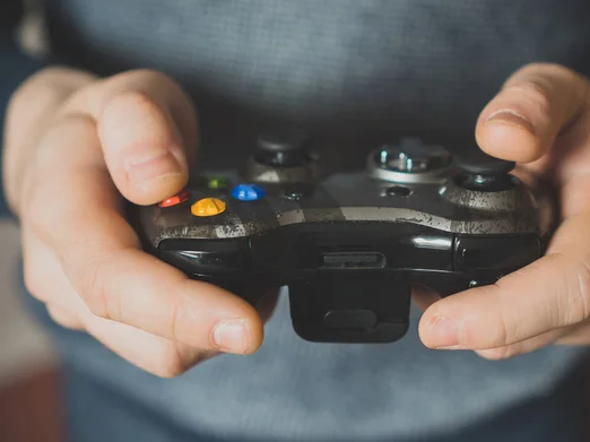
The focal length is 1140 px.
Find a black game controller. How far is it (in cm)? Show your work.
Location: (353, 231)
Opposite edges: (142, 237), (549, 224)
Size in the image = √((549 − 142)² + (237 − 224)²) = 407 px
Physical size ≈ 14.8 cm
Distance from the camera = focal length × physical size ÷ size in the image = 1140 × 14.8 ÷ 407 = 41.5 cm
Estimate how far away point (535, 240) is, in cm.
40.8
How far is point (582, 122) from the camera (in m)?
0.447
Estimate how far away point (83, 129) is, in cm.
43.4
